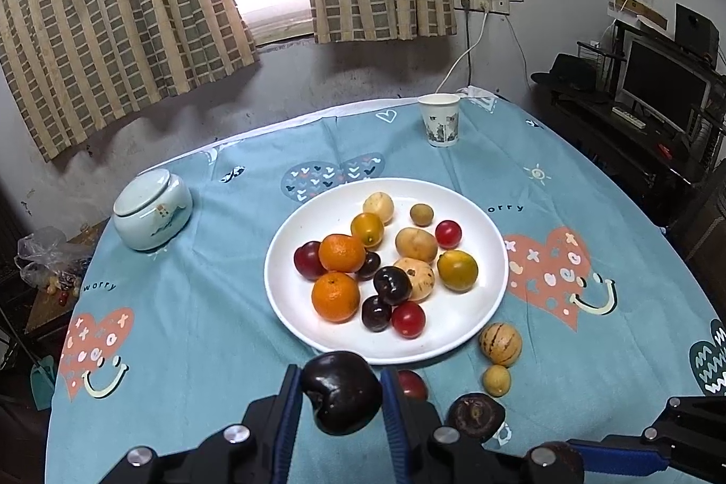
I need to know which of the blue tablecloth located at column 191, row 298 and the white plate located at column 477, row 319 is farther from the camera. My answer is the blue tablecloth.
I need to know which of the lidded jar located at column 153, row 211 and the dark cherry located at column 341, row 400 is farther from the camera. My answer is the lidded jar.
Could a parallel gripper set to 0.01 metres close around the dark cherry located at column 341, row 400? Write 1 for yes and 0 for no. 0
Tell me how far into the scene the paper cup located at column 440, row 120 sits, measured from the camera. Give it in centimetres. Estimated at 46.1 centimetres.
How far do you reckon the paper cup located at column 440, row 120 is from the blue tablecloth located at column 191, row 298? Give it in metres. They're about 0.455 metres apart.
